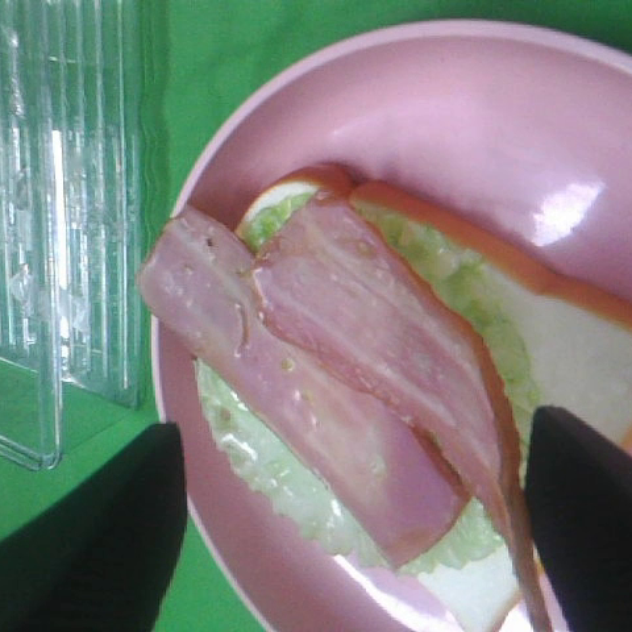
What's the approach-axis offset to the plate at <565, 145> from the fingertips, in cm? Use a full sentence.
To be level with the plate at <565, 145>, the gripper must still advance 7.1 cm.
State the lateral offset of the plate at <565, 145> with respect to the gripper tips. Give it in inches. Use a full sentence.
I need to move sideways to line up with the plate at <565, 145>, and the move is 2.3 in right.
